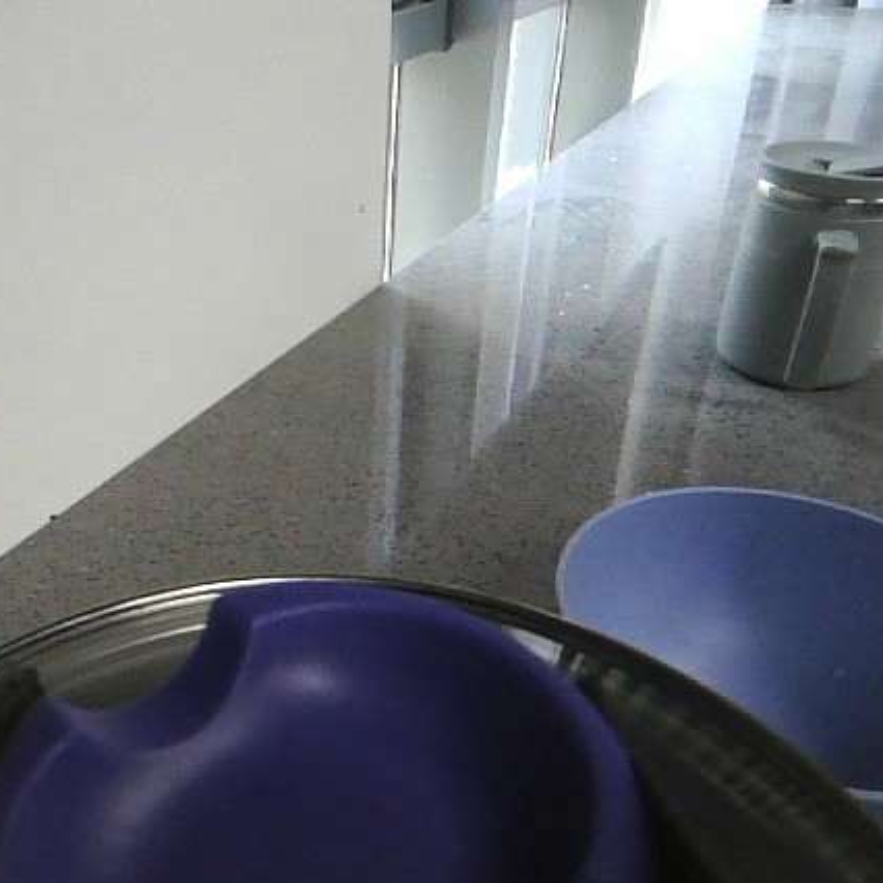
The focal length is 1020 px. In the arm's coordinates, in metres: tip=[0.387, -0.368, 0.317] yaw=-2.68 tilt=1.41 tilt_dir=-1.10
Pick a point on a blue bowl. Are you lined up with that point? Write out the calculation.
Blue bowl: pixel (811, 610)
Going straight down, the gripper lands at: (300, 745)
Gap right in the picture: about 0.194 m
Gap up in the picture: about 0.232 m
Picture right, in the arm's axes = (cos(yaw), sin(yaw)) = (cos(-2.68), sin(-2.68)) = (-0.895, -0.445)
Picture up, in the arm's axes = (-sin(yaw), cos(yaw)) = (0.445, -0.895)
Move = gap right * picture right + gap up * picture up = 0.194 * (-0.895, -0.445) + 0.232 * (0.445, -0.895) = (-0.070, -0.294) m
New position = tip + move = (0.387, -0.368) + (-0.070, -0.294) = (0.317, -0.662) m
Length of the move = sqrt((-0.070)^2 + (-0.294)^2) = 0.302 m
Lined up (within 0.02 m)? 0.302 >= 0.02, so no
